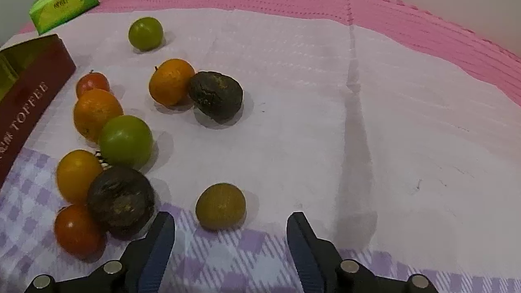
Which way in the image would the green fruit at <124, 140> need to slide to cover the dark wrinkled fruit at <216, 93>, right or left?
Right

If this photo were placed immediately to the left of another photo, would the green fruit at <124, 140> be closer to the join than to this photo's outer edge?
No

